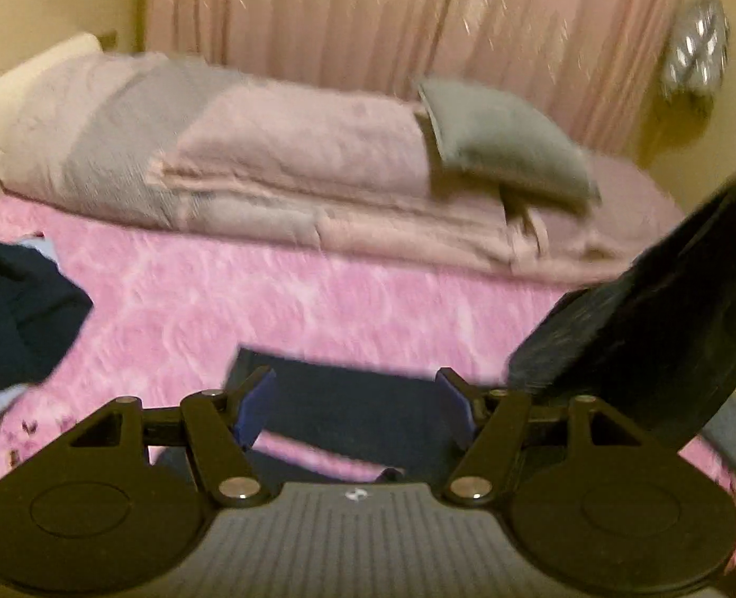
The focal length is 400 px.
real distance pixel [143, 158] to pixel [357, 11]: 1.27 metres
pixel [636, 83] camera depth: 1.46 metres
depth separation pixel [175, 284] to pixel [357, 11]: 0.76 metres
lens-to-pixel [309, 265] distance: 0.72 metres
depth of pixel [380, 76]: 1.60 metres
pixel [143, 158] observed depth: 0.65 metres
